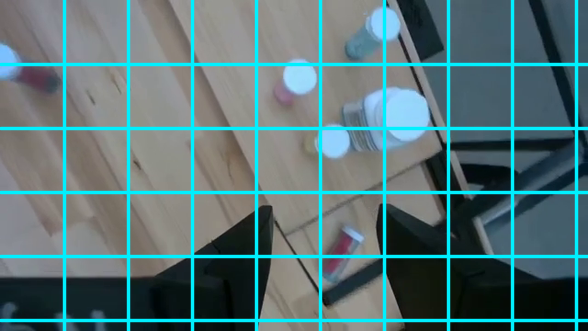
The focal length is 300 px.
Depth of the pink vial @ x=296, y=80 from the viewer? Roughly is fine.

226 millimetres

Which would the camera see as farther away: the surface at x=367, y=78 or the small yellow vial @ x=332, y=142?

the surface at x=367, y=78

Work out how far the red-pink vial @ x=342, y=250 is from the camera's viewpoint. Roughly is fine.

339 millimetres

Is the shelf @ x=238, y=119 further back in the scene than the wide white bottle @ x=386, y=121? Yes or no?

yes

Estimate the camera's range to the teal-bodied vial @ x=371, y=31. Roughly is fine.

240 millimetres

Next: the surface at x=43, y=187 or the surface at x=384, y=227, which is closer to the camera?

the surface at x=384, y=227

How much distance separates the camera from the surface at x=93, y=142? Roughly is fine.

291 millimetres

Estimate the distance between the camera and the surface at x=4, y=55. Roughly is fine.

221 millimetres

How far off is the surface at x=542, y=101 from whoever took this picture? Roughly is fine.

1427 millimetres

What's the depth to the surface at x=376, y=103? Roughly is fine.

239 millimetres

